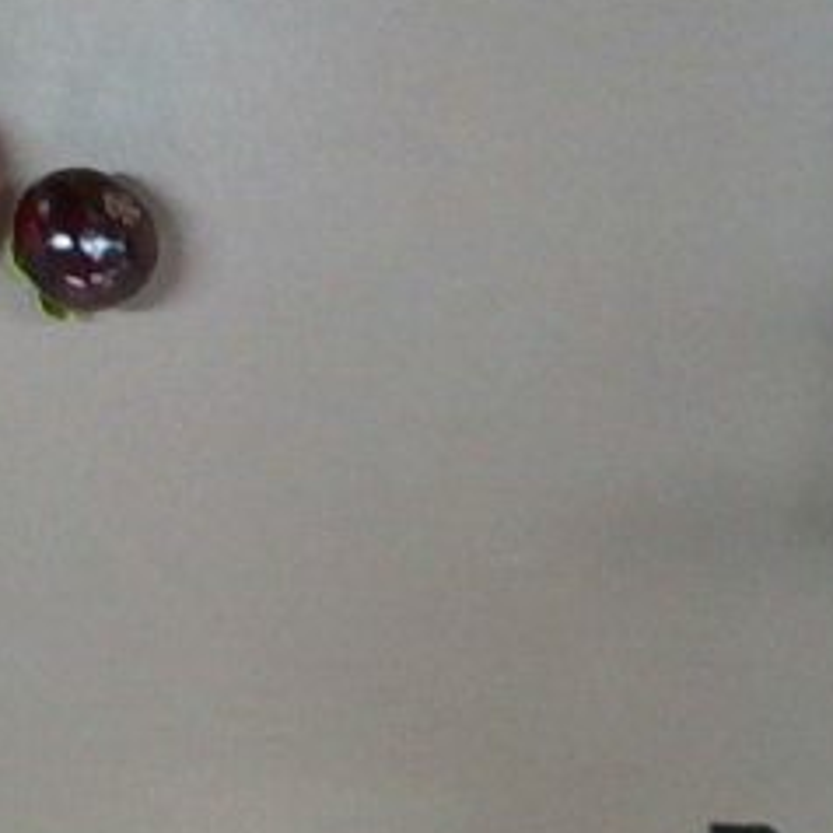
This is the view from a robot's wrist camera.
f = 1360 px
How far should the jaws open to grab the dark round fruit at (85, 243) in inches?
2.3 in
Find the depth of the dark round fruit at (85, 243). Give it in inches.
21.6 in
